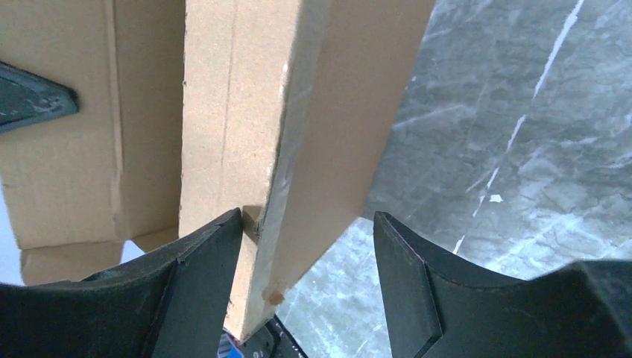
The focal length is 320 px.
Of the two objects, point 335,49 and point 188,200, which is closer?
point 335,49

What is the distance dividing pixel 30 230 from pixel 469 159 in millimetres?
299

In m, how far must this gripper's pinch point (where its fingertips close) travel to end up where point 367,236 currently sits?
0.184

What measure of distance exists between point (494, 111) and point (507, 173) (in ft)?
0.158

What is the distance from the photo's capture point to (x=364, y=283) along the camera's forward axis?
320 millimetres

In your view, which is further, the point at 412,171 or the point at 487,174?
the point at 412,171

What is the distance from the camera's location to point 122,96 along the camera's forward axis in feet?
0.616

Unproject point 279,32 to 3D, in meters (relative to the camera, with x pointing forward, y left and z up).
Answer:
(0.109, 0.014, 0.049)

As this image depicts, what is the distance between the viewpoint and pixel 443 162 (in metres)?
0.270

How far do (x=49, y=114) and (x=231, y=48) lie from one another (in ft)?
0.383

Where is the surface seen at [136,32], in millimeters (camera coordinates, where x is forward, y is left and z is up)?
(182, 105, 82)

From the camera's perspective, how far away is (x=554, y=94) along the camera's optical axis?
21.6 cm

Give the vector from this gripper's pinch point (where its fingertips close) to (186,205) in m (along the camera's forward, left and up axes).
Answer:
(0.023, 0.066, 0.004)

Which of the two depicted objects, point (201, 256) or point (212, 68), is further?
point (212, 68)

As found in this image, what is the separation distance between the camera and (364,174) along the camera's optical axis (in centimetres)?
27.6

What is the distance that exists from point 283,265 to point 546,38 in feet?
0.766

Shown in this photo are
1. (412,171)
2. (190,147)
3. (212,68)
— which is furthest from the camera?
(412,171)

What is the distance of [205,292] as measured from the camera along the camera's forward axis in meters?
0.102

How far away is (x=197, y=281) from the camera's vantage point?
0.313ft

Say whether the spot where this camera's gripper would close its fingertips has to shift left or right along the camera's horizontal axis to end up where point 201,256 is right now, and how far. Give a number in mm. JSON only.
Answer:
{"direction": "left", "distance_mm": 31}

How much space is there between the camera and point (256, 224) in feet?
0.466

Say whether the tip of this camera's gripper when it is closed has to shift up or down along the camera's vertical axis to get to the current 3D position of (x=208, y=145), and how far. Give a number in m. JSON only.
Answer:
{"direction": "up", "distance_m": 0.033}

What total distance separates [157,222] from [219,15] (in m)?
0.168

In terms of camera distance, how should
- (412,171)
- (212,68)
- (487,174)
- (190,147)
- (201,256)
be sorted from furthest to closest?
(412,171)
(487,174)
(190,147)
(212,68)
(201,256)

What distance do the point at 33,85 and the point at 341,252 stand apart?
0.910ft

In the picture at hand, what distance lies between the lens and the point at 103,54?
17.4cm

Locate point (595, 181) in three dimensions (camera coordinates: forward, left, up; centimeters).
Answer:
(19.8, -16.9, -0.2)
